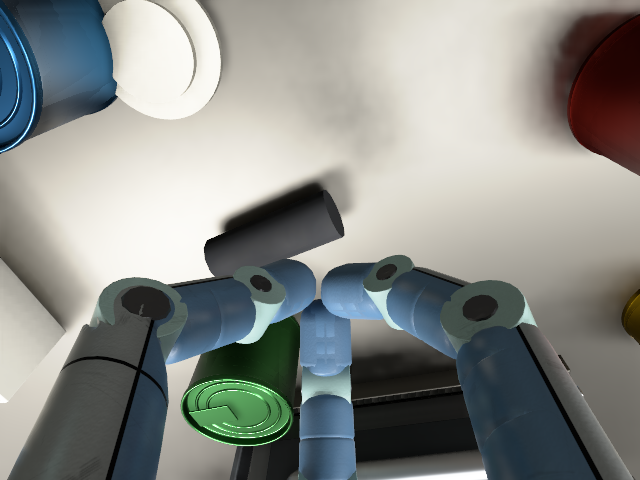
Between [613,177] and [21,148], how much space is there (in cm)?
29.8

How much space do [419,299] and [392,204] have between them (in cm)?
11.1

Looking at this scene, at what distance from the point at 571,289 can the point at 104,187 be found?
273mm

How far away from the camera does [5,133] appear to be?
0.413 feet

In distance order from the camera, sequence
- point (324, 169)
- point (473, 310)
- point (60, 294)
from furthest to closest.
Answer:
point (60, 294) → point (324, 169) → point (473, 310)

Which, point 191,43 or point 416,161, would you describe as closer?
point 191,43

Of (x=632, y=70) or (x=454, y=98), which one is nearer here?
(x=632, y=70)

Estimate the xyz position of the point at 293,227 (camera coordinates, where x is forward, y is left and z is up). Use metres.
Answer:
(0.178, 0.013, 0.006)

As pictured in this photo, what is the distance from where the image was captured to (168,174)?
192mm

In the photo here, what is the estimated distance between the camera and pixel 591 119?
15.2 cm

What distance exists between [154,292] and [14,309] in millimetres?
213

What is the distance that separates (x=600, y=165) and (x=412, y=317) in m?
0.154

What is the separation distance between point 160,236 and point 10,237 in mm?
90

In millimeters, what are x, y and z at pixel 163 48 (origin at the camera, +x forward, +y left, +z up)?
(150, 63, 78)

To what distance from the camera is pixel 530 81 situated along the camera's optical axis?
0.531ft

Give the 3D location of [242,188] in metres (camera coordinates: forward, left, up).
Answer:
(0.195, 0.041, 0.027)

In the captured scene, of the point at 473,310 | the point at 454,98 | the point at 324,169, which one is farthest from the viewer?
the point at 324,169

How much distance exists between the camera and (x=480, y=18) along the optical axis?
0.150m

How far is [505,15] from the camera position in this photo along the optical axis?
149 millimetres

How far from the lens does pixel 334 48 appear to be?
0.519ft

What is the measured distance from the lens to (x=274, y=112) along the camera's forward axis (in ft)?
0.568

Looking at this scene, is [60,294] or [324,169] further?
[60,294]

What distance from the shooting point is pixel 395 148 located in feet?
0.591
